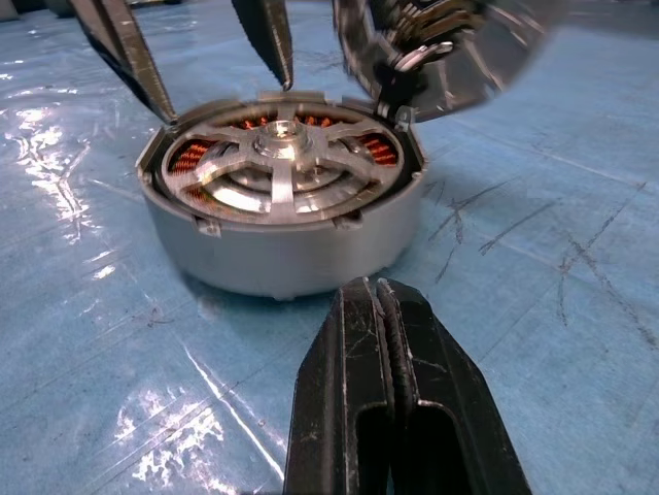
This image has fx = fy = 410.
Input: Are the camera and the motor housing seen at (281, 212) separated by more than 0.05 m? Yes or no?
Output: Yes.
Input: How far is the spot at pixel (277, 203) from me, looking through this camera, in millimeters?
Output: 111 mm.
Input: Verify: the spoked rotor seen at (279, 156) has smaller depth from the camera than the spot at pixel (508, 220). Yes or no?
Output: Yes.
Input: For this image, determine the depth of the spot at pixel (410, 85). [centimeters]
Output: 14.3 cm.
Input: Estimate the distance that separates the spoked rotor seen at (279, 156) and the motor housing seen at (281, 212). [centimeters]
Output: 2.5 cm.
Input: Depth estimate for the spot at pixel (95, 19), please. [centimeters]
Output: 12.7 cm.
